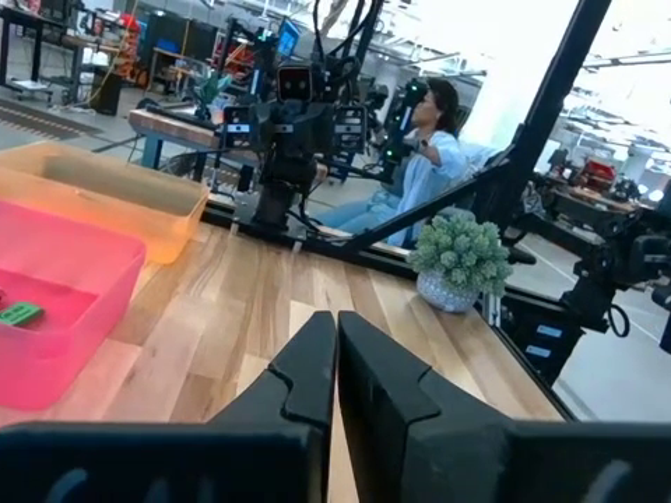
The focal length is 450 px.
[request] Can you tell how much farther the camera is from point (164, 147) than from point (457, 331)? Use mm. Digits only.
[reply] 1316
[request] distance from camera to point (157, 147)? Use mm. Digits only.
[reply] 1799
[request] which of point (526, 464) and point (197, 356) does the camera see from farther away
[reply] point (197, 356)
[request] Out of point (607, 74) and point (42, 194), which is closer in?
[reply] point (42, 194)
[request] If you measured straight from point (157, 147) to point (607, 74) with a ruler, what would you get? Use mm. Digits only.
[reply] 4239
